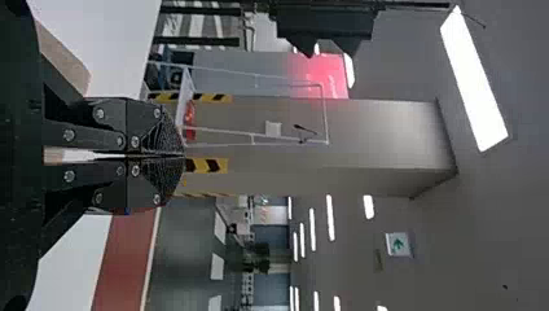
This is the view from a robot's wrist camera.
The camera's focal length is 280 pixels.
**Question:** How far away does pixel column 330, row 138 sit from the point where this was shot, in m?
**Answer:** 2.369 m

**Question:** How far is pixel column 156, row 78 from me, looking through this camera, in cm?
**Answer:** 252.1 cm

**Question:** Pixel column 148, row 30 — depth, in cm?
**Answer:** 66.6 cm

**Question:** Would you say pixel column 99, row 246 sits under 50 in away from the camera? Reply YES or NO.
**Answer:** YES

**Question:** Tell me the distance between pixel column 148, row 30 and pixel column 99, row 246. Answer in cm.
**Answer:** 49.1 cm

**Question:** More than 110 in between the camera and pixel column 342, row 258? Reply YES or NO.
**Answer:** YES

